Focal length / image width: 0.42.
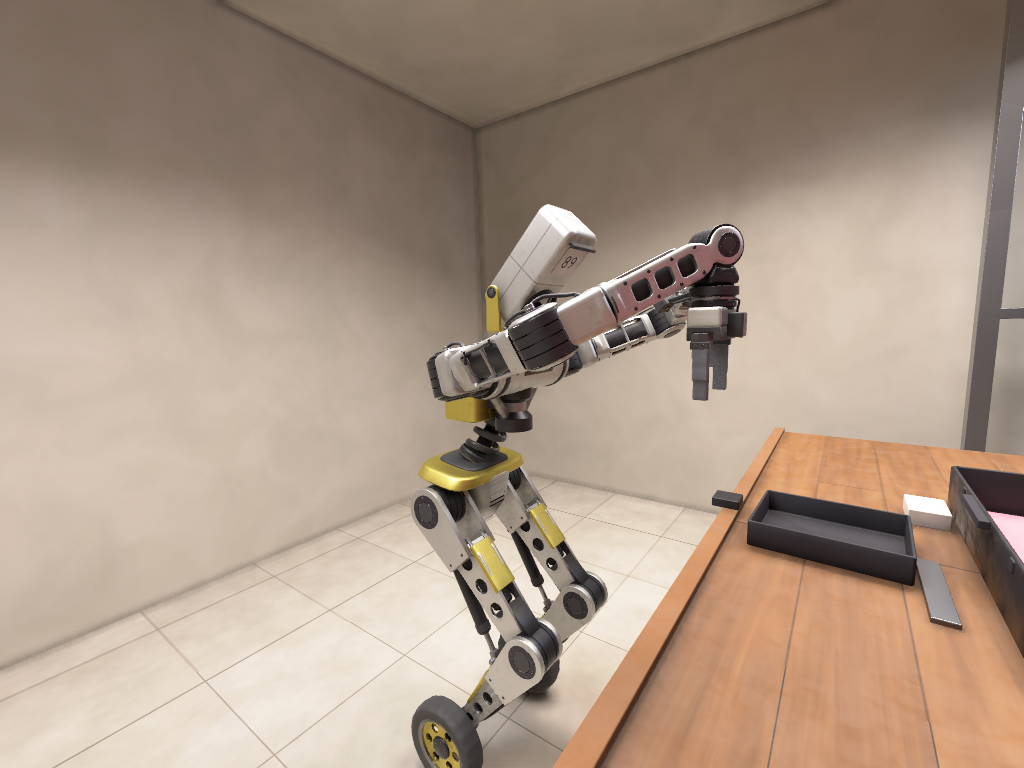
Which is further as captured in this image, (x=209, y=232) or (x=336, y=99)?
(x=336, y=99)

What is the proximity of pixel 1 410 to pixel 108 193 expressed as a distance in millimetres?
851

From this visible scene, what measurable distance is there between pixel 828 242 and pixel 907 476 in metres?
1.525

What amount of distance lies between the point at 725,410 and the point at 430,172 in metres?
2.366

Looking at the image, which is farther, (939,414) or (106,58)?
(939,414)

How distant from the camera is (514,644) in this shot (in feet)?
3.210

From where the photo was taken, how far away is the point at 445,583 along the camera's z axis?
2017 mm

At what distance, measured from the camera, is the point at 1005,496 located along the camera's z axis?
0.862 m

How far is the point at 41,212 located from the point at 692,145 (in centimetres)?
286.2

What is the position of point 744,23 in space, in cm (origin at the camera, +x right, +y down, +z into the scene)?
(113.2, -175.6, 222.0)

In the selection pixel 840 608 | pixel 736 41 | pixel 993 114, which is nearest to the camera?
pixel 840 608

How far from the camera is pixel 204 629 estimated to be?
1.749 meters

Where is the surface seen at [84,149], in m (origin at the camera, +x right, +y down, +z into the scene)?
(-1.556, -0.854, 1.660)

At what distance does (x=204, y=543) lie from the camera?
6.723 ft

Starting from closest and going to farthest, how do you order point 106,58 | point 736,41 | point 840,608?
point 840,608 → point 106,58 → point 736,41

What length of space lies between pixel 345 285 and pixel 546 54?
5.406 feet

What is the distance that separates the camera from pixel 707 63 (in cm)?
240.2

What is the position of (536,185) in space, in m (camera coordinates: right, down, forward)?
(0.166, -1.346, 3.092)

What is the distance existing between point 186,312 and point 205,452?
61.7cm

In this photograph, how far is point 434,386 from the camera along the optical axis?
88.0 centimetres

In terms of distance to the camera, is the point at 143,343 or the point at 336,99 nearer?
the point at 143,343

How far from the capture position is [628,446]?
2.928 metres

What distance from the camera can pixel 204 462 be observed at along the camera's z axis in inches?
79.96
